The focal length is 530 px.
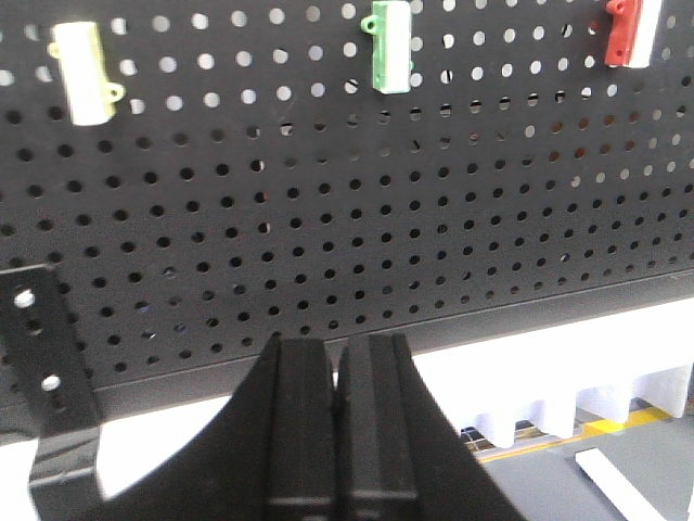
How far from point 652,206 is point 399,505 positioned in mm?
316

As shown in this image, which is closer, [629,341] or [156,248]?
[156,248]

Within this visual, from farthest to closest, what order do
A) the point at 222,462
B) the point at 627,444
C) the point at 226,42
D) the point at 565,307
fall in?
the point at 627,444
the point at 565,307
the point at 226,42
the point at 222,462

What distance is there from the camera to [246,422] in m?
0.080

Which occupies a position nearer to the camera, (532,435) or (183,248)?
(183,248)

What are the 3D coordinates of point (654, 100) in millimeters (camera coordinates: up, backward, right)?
(75, -297, 177)

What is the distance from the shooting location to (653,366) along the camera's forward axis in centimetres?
33.1

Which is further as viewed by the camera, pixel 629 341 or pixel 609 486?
pixel 609 486

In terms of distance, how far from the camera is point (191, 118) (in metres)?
0.236

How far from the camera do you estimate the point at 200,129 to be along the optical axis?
0.782ft

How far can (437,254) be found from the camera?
296mm

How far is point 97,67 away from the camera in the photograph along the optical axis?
212mm

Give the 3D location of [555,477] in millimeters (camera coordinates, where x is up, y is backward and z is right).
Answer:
(-563, -1259, 520)

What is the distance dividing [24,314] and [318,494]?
22.5cm

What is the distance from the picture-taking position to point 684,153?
316mm

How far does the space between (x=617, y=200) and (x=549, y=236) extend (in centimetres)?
4.9

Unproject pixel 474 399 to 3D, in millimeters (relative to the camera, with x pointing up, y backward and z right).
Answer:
(-93, -306, 80)

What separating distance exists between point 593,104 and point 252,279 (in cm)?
20.3

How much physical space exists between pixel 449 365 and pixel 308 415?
0.794 feet

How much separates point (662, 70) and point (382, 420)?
29.4 centimetres

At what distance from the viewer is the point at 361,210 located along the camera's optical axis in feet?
0.898

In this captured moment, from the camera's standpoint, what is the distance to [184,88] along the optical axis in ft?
0.755

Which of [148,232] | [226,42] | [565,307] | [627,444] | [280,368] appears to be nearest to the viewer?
[280,368]
